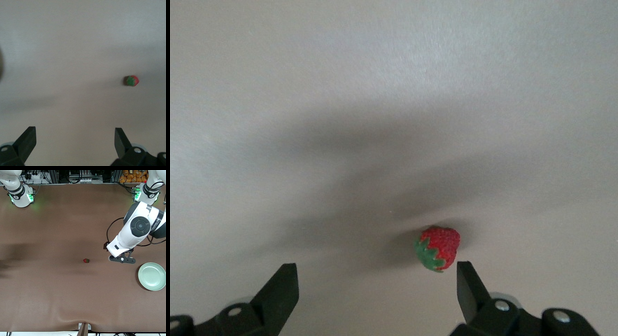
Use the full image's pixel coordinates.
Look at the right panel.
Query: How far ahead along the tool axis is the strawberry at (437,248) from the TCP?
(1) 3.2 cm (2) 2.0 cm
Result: 1
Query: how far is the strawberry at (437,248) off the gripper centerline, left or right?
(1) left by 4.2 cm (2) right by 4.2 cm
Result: 2
